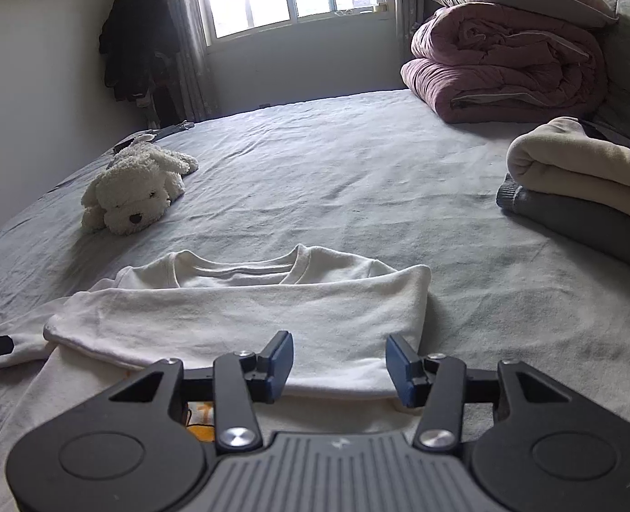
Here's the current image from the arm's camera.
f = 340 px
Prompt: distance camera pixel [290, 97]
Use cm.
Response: Around 223.3 cm.

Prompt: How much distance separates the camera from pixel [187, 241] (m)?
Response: Around 0.402 m.

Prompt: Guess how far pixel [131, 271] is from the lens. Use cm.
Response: Around 34.7 cm.

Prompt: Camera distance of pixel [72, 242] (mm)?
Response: Around 496 mm.

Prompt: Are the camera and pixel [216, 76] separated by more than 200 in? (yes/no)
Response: No.

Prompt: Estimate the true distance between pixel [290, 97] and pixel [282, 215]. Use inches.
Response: Around 83.3 in.

